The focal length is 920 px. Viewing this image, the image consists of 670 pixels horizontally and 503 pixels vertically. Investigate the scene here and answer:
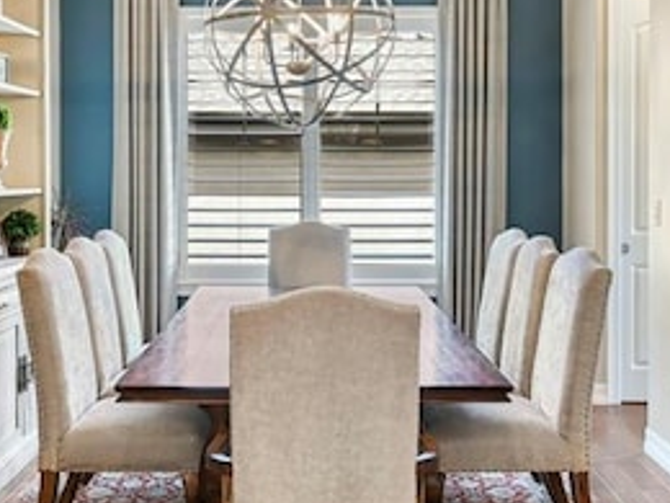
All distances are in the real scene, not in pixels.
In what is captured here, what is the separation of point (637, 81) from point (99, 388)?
3.49 meters

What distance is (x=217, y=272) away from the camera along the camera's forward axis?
578 cm

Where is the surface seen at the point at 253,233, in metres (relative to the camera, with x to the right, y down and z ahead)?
(-0.51, -0.12, 5.76)

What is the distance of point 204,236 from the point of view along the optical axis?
5769 millimetres

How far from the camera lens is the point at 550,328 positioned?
323 centimetres

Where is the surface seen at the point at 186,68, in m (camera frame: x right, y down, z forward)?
(-0.93, -1.15, 5.69)

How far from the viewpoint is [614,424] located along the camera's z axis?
200 inches

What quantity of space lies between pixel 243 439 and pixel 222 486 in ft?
1.70

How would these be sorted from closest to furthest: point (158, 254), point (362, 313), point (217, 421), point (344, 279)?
1. point (362, 313)
2. point (217, 421)
3. point (344, 279)
4. point (158, 254)

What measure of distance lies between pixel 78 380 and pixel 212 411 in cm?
54

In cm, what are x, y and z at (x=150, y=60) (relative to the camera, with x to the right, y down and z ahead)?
(-113, -117, 552)

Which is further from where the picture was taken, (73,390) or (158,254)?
(158,254)

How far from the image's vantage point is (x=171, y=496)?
387cm

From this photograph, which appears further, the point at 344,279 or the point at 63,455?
the point at 344,279

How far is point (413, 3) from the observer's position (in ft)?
18.6

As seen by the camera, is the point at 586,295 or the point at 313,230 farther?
the point at 313,230

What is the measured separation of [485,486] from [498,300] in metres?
0.78

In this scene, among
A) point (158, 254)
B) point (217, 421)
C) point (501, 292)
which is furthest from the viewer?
point (158, 254)

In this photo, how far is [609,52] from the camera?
17.1ft

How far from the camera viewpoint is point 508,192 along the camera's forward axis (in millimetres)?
5733

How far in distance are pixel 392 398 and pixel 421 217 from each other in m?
3.55

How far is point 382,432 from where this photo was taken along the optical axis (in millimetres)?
2304

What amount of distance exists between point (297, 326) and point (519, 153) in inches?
149
